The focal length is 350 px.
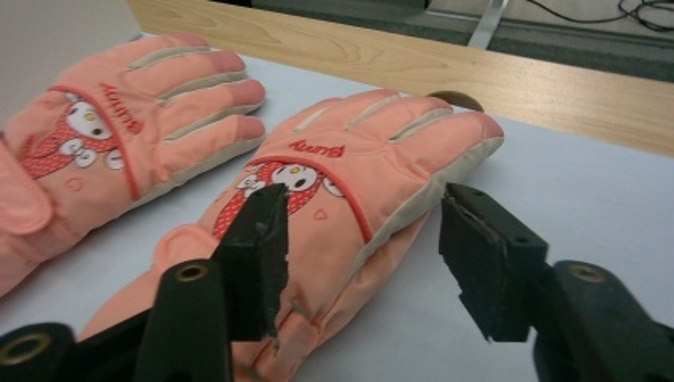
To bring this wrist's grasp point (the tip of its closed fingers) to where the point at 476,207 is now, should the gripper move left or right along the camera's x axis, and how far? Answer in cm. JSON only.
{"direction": "right", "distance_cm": 2.6}

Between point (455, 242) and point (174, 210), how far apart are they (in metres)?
0.17

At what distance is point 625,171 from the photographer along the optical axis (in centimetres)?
19.2

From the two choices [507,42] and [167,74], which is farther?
[507,42]

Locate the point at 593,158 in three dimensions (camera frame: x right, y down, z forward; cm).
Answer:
(14.9, -1.9, 19.8)

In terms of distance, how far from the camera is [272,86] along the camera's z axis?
25.6cm

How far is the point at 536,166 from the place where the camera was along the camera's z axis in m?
0.20

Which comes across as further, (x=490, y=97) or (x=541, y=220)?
(x=490, y=97)

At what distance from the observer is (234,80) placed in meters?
0.24

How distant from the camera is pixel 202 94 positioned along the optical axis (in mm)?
212

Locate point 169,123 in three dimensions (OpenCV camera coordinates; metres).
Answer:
(-0.097, -0.039, 0.200)

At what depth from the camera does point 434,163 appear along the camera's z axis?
5.79 inches

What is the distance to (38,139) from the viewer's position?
0.18 m

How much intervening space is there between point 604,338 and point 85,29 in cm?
36.4

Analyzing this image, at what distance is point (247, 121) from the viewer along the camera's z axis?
0.690 feet

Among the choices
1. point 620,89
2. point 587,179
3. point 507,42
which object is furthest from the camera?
point 507,42

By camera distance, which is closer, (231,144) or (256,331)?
(256,331)

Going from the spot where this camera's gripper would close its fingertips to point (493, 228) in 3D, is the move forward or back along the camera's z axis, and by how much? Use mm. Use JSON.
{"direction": "back", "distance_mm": 36}

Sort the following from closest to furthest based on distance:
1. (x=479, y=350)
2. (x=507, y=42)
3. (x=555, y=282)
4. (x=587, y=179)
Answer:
(x=555, y=282) < (x=479, y=350) < (x=587, y=179) < (x=507, y=42)

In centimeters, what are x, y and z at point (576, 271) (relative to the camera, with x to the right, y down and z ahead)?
(4.7, 1.6, 6.7)

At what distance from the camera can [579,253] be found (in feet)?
0.55

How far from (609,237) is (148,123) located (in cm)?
25.2

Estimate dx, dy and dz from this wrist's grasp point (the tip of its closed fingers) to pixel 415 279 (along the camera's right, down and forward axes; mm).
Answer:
(30, 37, 56)

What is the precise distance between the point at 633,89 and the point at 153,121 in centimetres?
33.0

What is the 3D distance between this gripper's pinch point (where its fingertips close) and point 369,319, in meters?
0.07

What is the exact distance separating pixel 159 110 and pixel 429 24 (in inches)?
58.25

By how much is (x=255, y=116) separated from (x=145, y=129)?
0.06 metres
